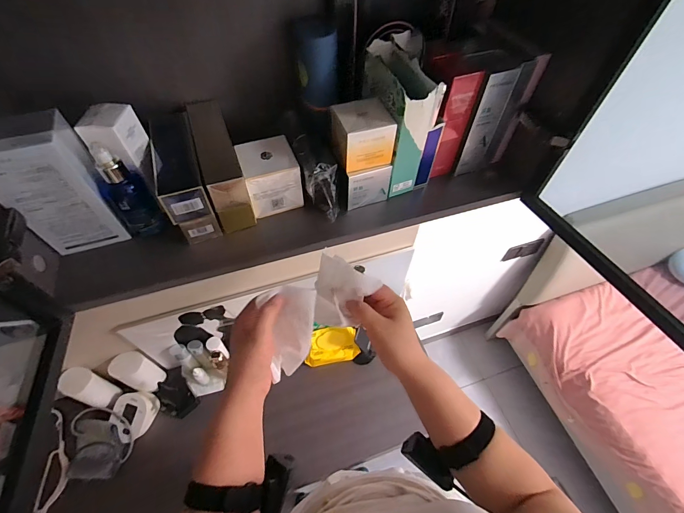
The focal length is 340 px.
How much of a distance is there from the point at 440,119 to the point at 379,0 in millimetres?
230

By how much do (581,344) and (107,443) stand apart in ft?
6.400

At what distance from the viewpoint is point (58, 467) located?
1045 mm

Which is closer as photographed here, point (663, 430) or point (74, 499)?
point (74, 499)

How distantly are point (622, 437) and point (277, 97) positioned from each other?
1876 millimetres

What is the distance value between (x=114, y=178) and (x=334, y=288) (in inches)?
11.88

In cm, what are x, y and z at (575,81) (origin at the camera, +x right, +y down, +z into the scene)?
(30.1, -22.5, 43.9)

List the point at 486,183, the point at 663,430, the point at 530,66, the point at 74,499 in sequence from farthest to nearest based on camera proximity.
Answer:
the point at 663,430
the point at 74,499
the point at 486,183
the point at 530,66

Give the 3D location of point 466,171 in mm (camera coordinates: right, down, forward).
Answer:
(210, -144, 574)

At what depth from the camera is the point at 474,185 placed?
59.4 cm

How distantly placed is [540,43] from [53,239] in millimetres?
712

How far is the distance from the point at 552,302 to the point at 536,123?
1.481 m

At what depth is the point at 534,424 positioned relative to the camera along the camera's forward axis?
1.835 meters

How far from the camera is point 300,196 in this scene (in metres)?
0.515

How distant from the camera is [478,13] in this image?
52.5 cm

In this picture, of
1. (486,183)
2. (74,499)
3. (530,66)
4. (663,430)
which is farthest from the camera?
(663,430)

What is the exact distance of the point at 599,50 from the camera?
1.319 feet

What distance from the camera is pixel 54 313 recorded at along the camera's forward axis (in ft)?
1.321

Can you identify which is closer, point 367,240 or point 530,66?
point 530,66

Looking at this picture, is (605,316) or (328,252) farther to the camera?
(605,316)

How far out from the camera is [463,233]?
182.5 centimetres

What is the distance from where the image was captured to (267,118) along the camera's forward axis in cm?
54.4

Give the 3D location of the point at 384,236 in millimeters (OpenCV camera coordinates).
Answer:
(141, -65, 1120)
